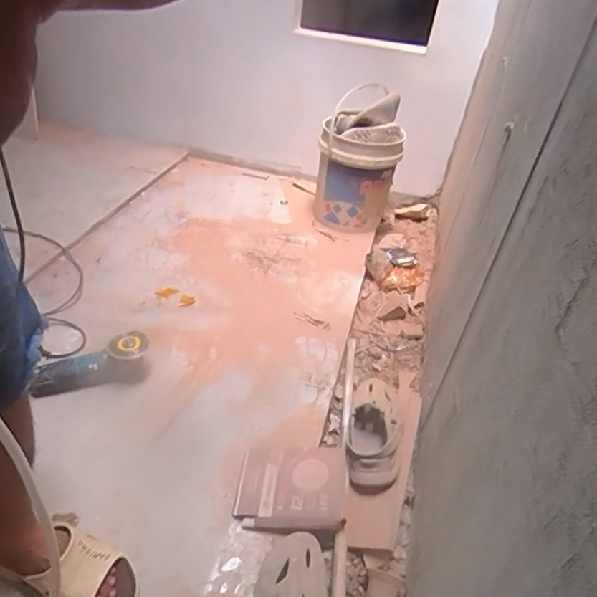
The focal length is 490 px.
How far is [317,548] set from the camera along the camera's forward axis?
0.81 m

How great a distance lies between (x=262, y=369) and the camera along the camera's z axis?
3.862 ft

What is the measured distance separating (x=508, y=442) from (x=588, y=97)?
1.282 ft

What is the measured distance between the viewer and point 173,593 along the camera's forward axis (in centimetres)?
74.3

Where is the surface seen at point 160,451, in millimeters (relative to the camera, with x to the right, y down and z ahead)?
(-276, 306, 952)

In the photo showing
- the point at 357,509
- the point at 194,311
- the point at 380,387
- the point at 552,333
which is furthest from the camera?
the point at 194,311

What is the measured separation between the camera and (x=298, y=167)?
203.3cm

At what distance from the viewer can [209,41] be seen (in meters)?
2.01

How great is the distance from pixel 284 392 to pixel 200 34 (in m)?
1.56

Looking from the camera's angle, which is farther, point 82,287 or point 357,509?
point 82,287

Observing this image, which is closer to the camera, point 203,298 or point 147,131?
point 203,298

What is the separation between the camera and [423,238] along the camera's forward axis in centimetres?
180.6

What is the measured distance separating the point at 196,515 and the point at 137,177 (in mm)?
1378

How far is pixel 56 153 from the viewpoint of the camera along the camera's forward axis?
5.372 ft

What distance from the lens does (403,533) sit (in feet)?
2.98

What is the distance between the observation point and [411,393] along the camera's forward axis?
3.781 feet

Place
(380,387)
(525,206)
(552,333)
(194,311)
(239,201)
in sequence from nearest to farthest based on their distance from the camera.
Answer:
1. (552,333)
2. (525,206)
3. (380,387)
4. (194,311)
5. (239,201)

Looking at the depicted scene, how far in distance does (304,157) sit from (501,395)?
1.59 m

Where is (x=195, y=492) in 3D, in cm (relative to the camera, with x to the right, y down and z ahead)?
(-19.4, 36.3, 88.7)

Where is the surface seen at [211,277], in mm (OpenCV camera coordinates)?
(-259, -60, 1463)

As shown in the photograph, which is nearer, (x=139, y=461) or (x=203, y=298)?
(x=139, y=461)

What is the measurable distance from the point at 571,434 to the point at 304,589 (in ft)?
1.67

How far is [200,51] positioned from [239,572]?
75.17 inches
